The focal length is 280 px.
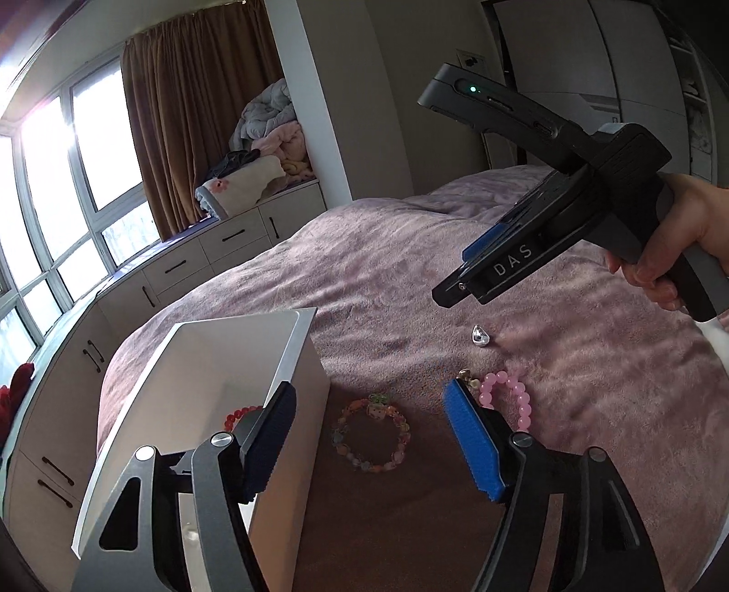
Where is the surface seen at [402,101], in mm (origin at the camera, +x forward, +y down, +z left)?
(1249, -1211, -197)

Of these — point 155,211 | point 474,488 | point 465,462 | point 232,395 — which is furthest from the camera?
point 155,211

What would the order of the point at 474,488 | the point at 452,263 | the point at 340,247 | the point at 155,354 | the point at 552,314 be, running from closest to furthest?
1. the point at 474,488
2. the point at 155,354
3. the point at 552,314
4. the point at 452,263
5. the point at 340,247

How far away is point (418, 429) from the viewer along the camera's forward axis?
231 millimetres

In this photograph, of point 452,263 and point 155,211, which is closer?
point 452,263

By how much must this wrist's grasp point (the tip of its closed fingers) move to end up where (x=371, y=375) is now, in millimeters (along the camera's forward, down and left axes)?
(158, 29, -4)

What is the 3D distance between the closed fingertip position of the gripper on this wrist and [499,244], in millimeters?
90

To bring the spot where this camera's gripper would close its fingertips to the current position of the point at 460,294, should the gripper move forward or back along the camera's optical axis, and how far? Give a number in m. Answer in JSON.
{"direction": "forward", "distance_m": 0.047}

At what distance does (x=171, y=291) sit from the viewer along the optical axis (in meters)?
1.229

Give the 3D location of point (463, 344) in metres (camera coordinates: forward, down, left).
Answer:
(0.298, 0.033, -0.107)

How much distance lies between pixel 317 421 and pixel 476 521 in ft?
0.538

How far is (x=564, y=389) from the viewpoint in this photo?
215mm

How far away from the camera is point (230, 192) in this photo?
1199 millimetres

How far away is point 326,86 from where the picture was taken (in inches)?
36.89

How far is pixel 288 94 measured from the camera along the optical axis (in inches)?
47.88

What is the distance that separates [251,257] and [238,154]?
1.899 ft

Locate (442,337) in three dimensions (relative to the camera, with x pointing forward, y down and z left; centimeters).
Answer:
(31.2, 2.6, -8.5)

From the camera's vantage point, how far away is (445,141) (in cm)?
150.6

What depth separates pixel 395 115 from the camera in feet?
3.837

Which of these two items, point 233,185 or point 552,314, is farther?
point 233,185

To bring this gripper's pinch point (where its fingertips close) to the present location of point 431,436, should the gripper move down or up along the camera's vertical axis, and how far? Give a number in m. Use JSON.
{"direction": "down", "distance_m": 0.072}

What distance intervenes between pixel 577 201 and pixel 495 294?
0.201ft

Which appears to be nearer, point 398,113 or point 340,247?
point 340,247

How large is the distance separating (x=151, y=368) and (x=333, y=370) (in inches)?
7.95

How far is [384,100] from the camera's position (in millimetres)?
1102

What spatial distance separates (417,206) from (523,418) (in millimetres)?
505

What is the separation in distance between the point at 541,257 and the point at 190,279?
155.8 centimetres
